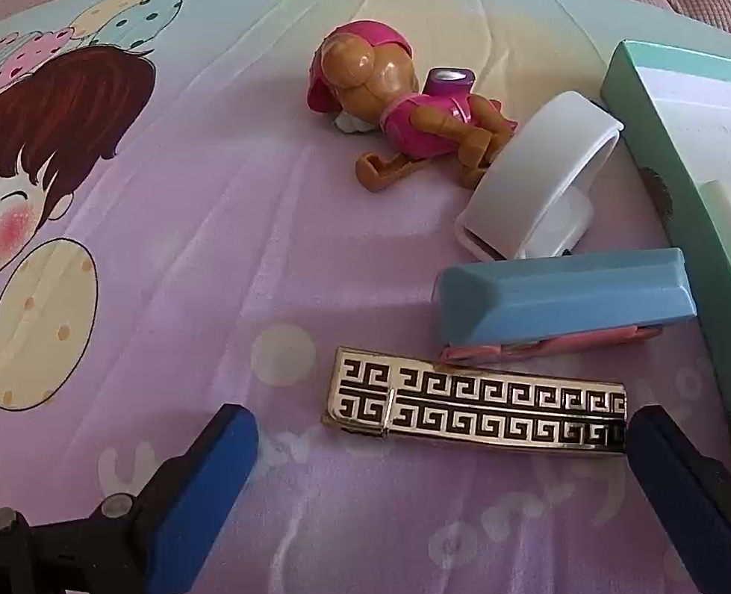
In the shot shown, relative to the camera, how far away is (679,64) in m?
0.151

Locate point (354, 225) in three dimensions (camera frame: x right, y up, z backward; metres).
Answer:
(-0.004, 0.023, -0.145)

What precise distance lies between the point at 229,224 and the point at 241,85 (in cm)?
7.1

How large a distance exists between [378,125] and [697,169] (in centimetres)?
13.4

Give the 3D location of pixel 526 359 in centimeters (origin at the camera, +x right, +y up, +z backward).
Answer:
(4.6, -1.8, -12.5)

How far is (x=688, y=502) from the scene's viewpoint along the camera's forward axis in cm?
6.8

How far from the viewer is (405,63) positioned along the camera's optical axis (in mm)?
143

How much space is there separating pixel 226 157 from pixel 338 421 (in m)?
0.103

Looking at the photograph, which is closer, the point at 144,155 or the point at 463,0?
the point at 144,155

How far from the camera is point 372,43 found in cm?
13.5

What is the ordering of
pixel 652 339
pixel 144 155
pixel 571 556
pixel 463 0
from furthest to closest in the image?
pixel 463 0 → pixel 144 155 → pixel 652 339 → pixel 571 556

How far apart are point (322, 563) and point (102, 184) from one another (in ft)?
0.501

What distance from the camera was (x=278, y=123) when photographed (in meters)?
0.164

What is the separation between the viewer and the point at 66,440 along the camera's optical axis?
11.9 cm

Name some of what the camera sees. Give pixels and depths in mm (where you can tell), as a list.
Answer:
- gold patterned bar [476, 408]: 109 mm
- pink dog toy [401, 104]: 139 mm
- blue stapler [565, 299]: 93 mm
- white band holder [535, 178]
- cartoon-print sheet [143, 186]: 155 mm

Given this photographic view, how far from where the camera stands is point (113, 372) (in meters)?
0.128

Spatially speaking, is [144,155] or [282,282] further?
[144,155]

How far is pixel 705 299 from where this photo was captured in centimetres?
11.7
